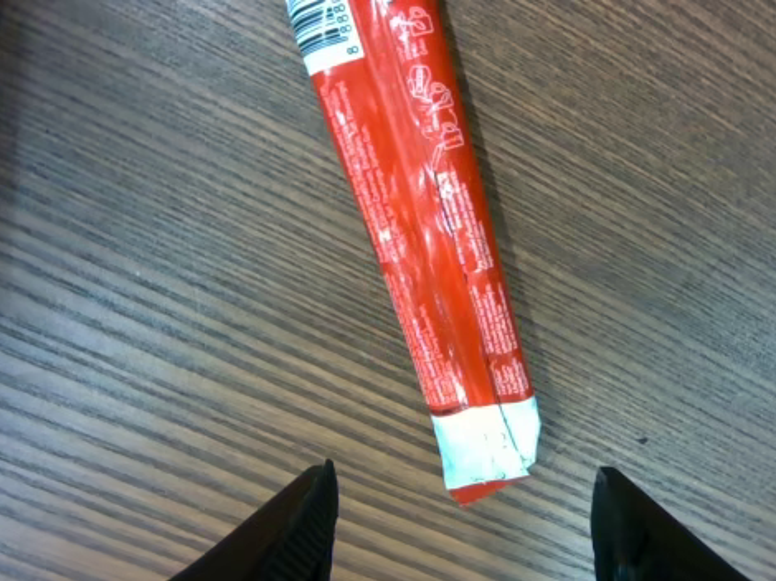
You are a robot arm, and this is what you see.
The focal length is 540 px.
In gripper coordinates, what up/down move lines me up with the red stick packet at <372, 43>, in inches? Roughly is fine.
3 in up
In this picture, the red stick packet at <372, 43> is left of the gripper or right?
Left
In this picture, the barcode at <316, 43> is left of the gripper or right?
Left
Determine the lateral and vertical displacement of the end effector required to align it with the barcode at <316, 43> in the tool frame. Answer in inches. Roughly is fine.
1 in left, 3 in up
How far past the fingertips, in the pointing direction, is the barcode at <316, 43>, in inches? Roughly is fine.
2 in
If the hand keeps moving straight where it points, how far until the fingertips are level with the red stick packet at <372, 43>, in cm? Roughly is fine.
5 cm
